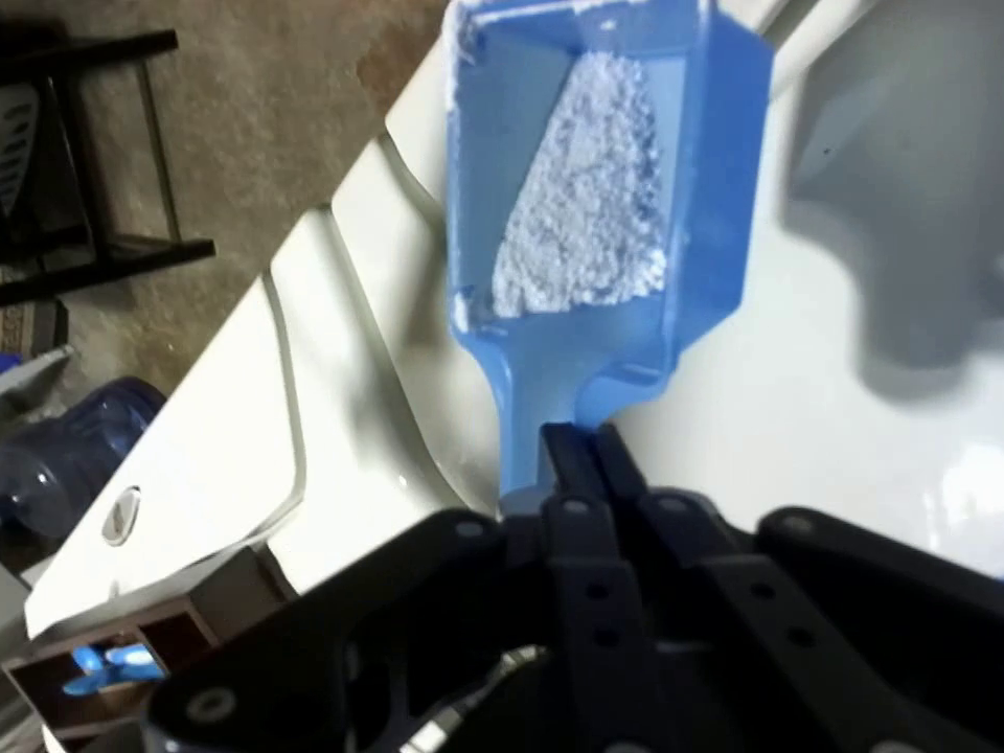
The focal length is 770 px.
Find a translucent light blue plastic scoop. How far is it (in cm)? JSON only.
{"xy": [578, 362], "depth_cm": 16.6}
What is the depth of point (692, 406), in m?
0.28
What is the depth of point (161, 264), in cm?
157.0
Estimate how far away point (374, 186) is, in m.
0.39
